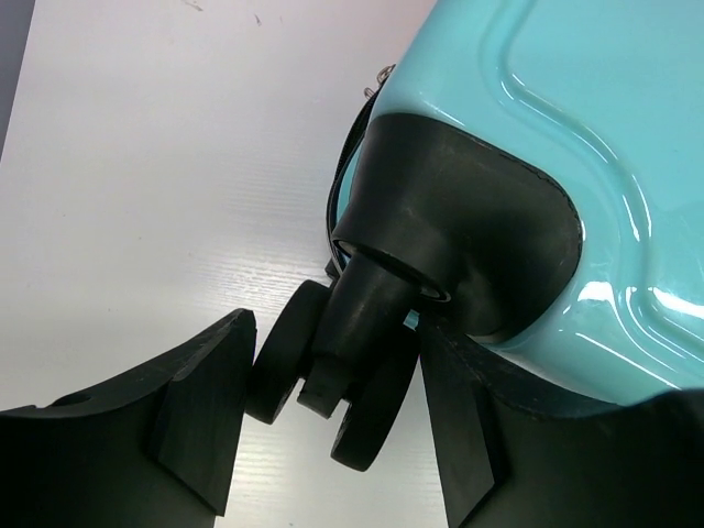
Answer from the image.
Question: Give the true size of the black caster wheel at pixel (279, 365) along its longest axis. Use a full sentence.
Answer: The true length of the black caster wheel at pixel (279, 365), not its pixel size, is 4.6 centimetres.

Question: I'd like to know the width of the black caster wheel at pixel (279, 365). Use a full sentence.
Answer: Width-wise, the black caster wheel at pixel (279, 365) comes in at 1.3 centimetres.

